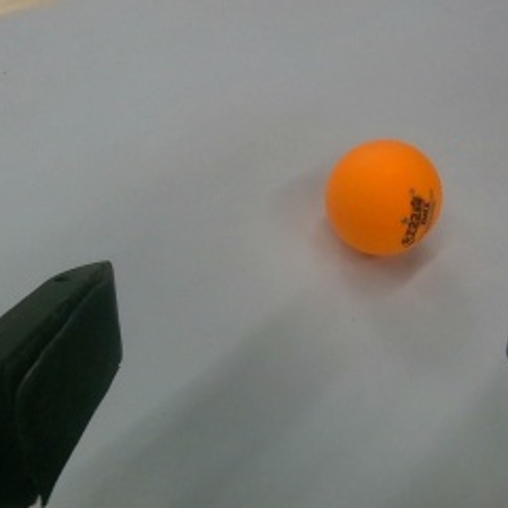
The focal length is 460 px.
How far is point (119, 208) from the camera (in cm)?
17.5
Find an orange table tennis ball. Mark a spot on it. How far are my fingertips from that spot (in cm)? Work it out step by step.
Where the fingertips would meet: at (308, 284), depth ≈ 11.4 cm
Orange table tennis ball: at (386, 191), depth ≈ 14.5 cm
Ahead = object depth − fingertip depth = 14.5 − 11.4 = 3.1 cm
Right of the fingertips ≈ 2.7 cm
Down from the fingertips ≈ -2.7 cm
Straight-line distance = √(ahead² + right² + down²) = √(3.1² + 2.7² + (-2.7)²) = 4.9 cm
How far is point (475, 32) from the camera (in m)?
0.27
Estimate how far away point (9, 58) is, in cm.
21.8
